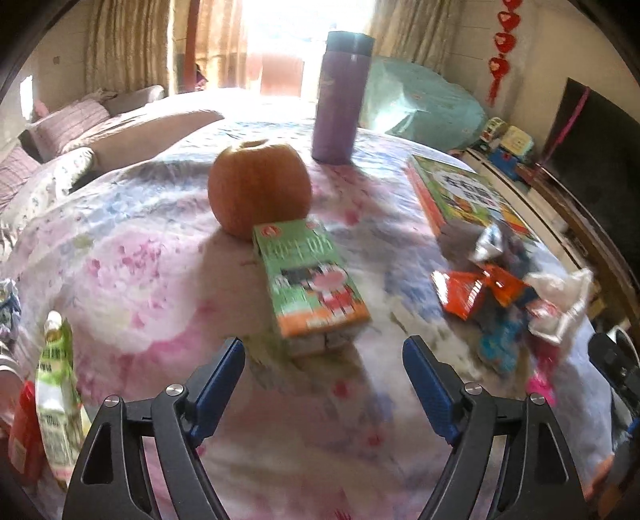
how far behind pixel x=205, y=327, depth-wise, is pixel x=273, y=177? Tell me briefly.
by 37 millimetres

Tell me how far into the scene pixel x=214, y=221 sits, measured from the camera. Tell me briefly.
Depth: 223 millimetres.

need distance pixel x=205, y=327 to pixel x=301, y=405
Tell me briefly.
They're about 79 millimetres apart.

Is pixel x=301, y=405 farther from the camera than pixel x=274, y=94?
No.

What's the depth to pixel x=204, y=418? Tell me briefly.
The camera is 64 millimetres from pixel x=204, y=418.

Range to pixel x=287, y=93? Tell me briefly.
It's about 2713 millimetres away.

